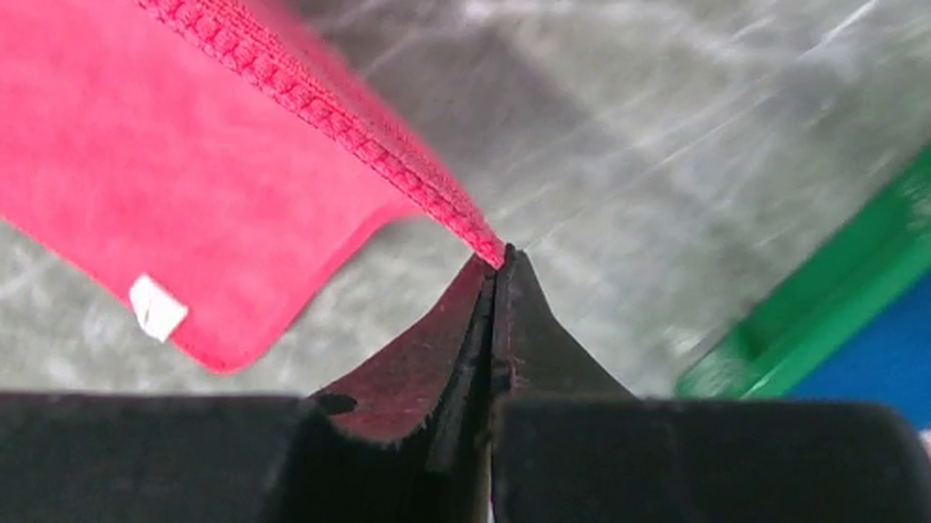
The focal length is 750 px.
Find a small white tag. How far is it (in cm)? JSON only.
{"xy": [150, 304], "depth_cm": 32.6}
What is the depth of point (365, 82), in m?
0.30
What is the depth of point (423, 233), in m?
0.32
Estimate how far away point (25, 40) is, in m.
0.29
